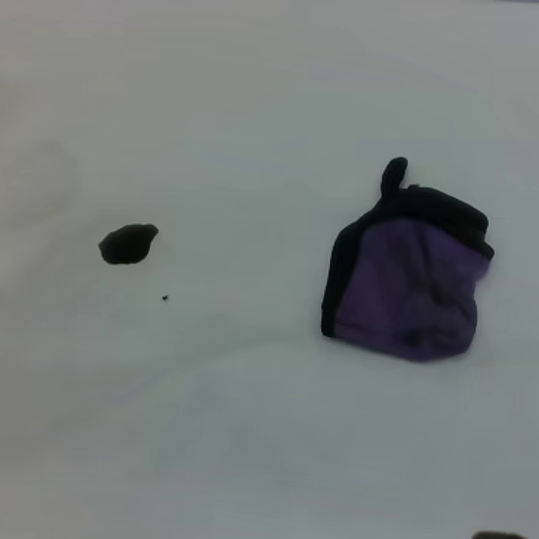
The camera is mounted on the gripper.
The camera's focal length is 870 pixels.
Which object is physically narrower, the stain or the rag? stain
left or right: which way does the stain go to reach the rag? right
